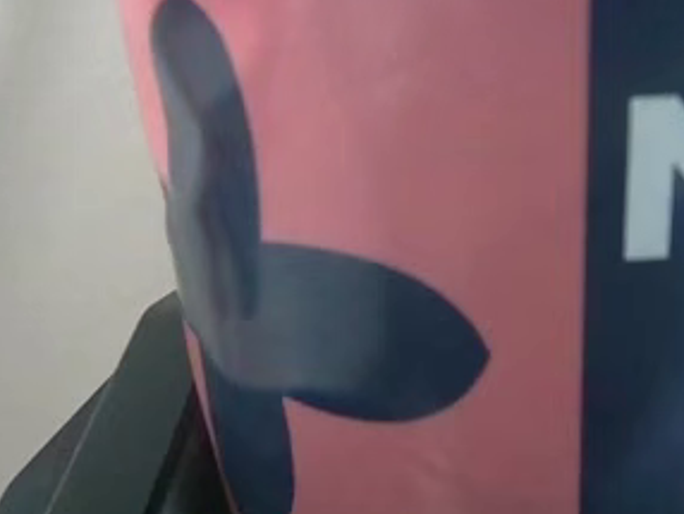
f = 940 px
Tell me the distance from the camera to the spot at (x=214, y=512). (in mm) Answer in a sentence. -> The distance from the camera to the spot at (x=214, y=512) is 67 mm.
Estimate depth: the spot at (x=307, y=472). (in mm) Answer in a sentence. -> The spot at (x=307, y=472) has a depth from the camera of 56 mm.
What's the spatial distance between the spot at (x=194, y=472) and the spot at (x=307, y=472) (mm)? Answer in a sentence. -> Measured in 3D, the distance from the spot at (x=194, y=472) to the spot at (x=307, y=472) is 12 mm.
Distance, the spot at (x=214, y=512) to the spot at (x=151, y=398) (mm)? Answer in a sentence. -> The distance separating the spot at (x=214, y=512) and the spot at (x=151, y=398) is roughly 9 mm.
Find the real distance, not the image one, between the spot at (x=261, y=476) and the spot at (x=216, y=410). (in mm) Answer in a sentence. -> Measured in 3D, the distance from the spot at (x=261, y=476) to the spot at (x=216, y=410) is 5 mm.
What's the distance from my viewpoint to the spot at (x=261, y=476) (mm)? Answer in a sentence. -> The camera sees the spot at (x=261, y=476) at a depth of 59 mm.
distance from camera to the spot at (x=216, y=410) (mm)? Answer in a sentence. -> The depth at the spot at (x=216, y=410) is 61 mm.
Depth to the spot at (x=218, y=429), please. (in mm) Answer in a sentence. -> The spot at (x=218, y=429) is at a depth of 62 mm.
